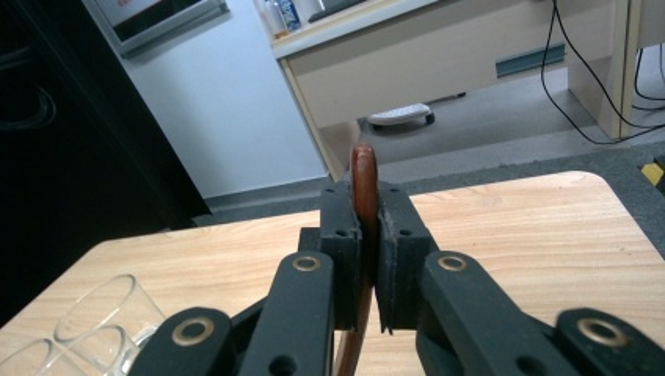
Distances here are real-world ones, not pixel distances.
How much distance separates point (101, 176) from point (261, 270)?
145.9cm

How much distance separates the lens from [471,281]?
6.4 centimetres

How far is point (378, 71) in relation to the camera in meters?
1.35

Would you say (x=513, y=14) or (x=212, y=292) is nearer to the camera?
(x=212, y=292)

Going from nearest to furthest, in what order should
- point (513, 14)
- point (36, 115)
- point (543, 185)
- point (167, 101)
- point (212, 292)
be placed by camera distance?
1. point (543, 185)
2. point (212, 292)
3. point (513, 14)
4. point (36, 115)
5. point (167, 101)

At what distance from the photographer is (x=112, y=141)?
1.44 meters

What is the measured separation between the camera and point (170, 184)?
158.4 cm

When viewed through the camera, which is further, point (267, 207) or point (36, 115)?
point (267, 207)

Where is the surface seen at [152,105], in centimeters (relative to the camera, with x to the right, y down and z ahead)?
(-88.4, -40.8, 168.1)

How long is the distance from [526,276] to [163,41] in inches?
66.01

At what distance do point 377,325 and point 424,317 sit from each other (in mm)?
227

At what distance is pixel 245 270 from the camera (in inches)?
16.19

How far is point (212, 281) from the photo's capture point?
41.7 centimetres

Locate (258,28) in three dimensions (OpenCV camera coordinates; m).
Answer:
(-0.298, -0.647, 1.380)

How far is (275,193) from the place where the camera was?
1.82m

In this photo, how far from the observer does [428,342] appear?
0.07 m

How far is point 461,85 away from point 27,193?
66.31 inches
